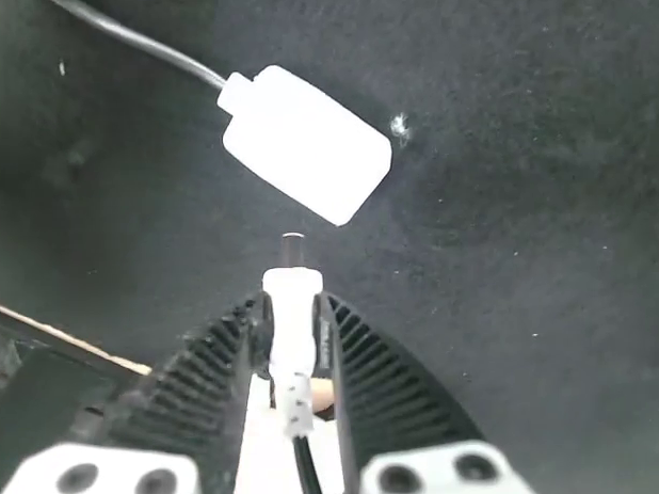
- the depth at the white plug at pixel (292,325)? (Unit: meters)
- 0.127 m.
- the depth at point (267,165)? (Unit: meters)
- 0.154 m.
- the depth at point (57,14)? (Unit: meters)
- 0.147 m.
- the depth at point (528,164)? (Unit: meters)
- 0.169 m.
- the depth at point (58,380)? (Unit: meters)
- 0.227 m.
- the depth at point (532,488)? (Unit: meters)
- 0.286 m.
